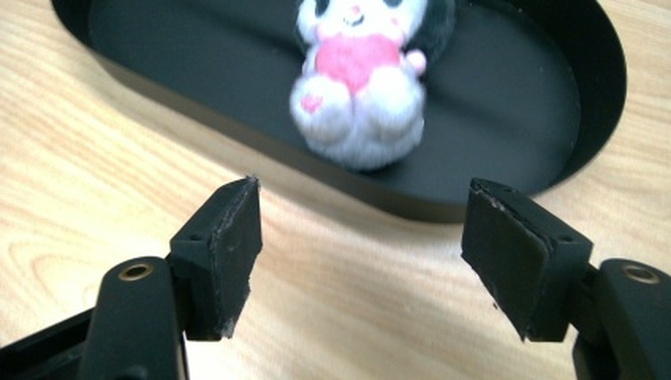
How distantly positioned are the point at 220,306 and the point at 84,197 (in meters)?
0.139

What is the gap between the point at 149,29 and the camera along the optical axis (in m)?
0.203

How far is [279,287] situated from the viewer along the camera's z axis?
149 millimetres

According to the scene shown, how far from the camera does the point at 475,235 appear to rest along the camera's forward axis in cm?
9.3

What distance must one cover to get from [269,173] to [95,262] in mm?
88

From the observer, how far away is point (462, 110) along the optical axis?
0.177 metres

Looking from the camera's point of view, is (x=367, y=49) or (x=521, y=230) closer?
(x=521, y=230)

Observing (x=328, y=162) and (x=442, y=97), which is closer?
(x=328, y=162)

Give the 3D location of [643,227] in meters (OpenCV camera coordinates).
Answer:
(0.140, 0.017, 0.155)

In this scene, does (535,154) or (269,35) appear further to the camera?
(269,35)

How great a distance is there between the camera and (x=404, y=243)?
155mm

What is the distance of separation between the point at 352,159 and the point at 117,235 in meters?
0.114

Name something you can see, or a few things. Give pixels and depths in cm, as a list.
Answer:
- plush toy [360,81]: 12.7 cm

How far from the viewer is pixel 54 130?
7.10 inches

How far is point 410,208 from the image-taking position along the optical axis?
144mm

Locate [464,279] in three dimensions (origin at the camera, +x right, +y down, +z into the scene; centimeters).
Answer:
(5.6, 3.9, 14.9)

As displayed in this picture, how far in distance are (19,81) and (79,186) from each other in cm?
8.2

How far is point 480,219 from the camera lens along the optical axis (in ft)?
0.298
